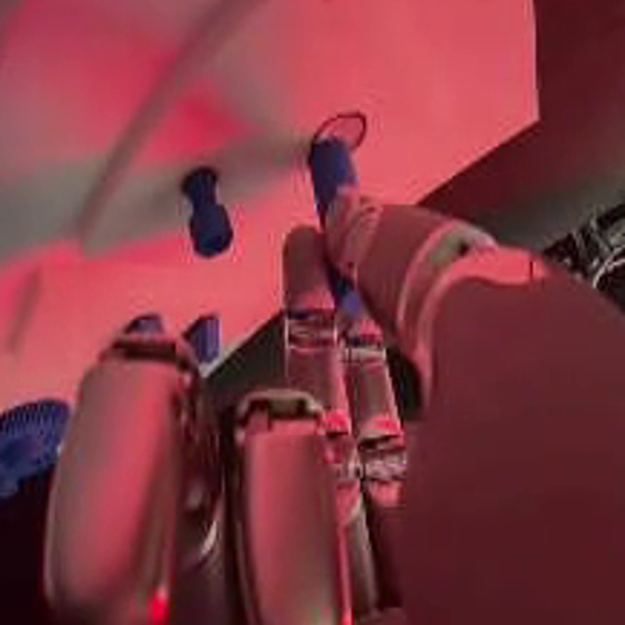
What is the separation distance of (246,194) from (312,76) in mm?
47

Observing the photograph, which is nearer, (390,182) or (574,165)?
(390,182)

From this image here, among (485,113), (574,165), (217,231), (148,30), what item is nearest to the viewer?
(148,30)

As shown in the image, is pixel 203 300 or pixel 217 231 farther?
pixel 203 300

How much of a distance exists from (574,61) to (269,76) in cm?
15.8

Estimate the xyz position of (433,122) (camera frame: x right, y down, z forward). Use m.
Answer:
(0.050, -0.070, 0.164)

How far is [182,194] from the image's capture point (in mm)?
133

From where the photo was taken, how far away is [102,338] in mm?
186

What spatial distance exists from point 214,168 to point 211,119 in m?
0.018

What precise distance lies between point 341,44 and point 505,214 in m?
0.273

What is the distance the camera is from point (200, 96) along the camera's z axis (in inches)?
4.09

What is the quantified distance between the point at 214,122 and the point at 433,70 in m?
0.081

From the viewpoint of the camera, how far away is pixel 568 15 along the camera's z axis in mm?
129

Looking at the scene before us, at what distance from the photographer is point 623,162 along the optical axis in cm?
32.2

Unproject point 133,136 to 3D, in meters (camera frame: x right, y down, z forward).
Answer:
(-0.053, -0.040, 0.108)

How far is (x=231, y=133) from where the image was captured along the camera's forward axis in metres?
0.121

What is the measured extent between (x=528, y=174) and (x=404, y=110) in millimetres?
172

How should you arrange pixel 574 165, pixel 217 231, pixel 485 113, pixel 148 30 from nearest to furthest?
1. pixel 148 30
2. pixel 217 231
3. pixel 485 113
4. pixel 574 165

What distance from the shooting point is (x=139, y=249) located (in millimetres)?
148

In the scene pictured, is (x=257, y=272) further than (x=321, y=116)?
Yes

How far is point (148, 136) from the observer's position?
107mm

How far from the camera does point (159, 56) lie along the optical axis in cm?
9.4

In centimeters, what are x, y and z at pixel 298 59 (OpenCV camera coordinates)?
(-0.7, -5.8, 10.7)
